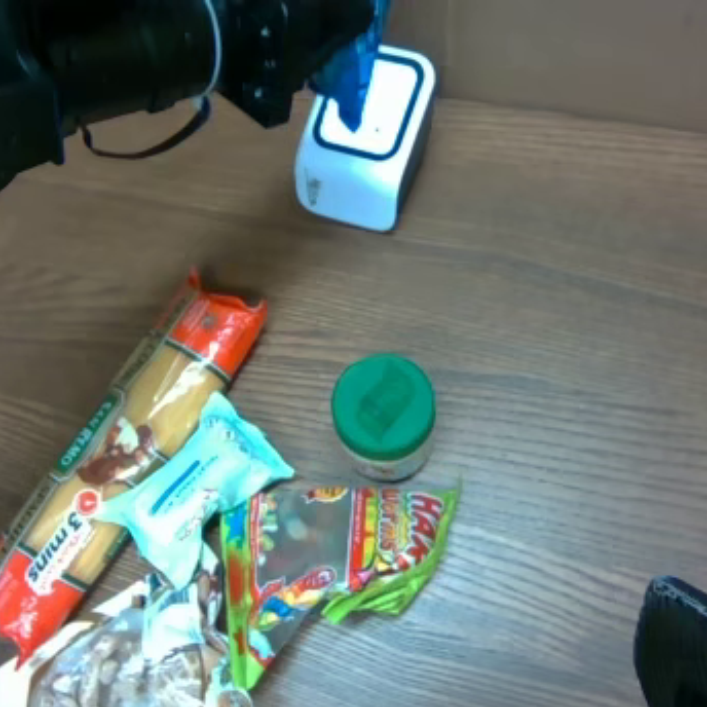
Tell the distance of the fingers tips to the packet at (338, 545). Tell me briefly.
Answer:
The packet at (338, 545) lies roughly 33.1 cm from the fingertips.
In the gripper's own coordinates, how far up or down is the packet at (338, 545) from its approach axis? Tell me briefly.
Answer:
Move 20.3 cm down.
